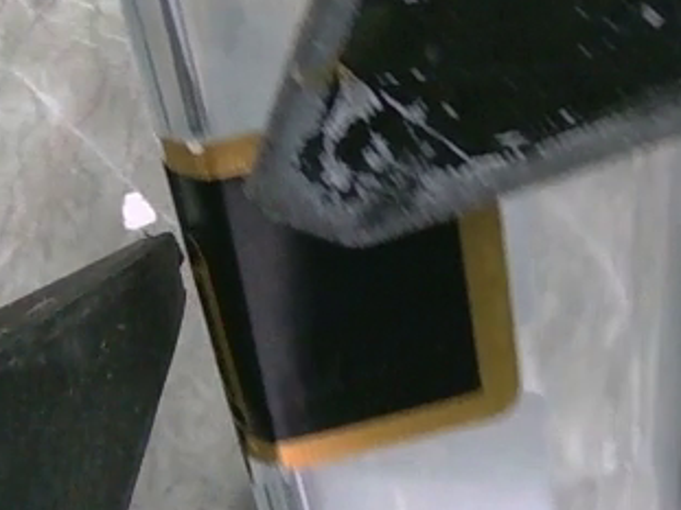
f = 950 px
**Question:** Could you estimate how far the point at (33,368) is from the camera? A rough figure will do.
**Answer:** Approx. 11 centimetres.

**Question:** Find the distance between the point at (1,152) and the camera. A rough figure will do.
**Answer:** Approx. 26 centimetres.

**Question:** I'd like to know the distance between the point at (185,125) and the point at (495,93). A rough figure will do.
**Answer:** Approx. 3 centimetres.

